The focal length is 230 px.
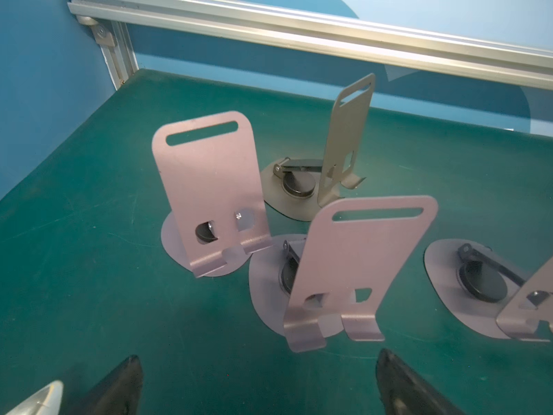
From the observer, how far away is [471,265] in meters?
0.209

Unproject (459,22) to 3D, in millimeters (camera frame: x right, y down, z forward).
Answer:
(219, -207, 324)

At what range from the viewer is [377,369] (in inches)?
3.52

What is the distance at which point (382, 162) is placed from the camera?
0.298m

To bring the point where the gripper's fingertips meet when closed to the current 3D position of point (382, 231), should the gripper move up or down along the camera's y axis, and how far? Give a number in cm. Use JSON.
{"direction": "up", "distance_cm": 4.9}

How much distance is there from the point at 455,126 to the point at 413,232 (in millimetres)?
359

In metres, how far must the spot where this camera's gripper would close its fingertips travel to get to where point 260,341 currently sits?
0.065

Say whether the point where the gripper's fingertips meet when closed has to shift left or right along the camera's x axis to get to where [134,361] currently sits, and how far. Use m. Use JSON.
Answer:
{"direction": "left", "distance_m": 0.045}

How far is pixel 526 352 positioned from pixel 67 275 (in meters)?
0.339

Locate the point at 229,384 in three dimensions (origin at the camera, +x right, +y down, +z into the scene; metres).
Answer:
(-0.029, 0.100, 0.130)

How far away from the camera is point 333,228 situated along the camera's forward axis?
0.100m

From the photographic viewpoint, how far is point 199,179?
0.430 feet

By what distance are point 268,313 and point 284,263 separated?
0.040 meters

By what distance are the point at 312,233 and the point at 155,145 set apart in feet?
0.288

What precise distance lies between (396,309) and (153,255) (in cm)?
19.2

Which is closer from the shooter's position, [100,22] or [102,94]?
[100,22]

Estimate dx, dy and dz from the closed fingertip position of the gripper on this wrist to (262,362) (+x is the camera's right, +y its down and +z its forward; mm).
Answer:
(0, 33, 52)

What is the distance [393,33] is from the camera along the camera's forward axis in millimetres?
299

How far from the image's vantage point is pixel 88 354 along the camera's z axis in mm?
126

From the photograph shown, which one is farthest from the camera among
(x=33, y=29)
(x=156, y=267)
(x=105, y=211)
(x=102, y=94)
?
(x=102, y=94)

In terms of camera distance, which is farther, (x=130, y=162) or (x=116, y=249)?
(x=130, y=162)

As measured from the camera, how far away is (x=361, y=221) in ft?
0.332

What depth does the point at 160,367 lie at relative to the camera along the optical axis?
5.08 inches

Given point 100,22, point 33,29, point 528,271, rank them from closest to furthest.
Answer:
point 528,271 < point 33,29 < point 100,22

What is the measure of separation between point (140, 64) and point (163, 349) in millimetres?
398

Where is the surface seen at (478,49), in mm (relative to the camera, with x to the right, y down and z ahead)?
(227, -166, 303)

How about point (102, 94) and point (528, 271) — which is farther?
point (102, 94)
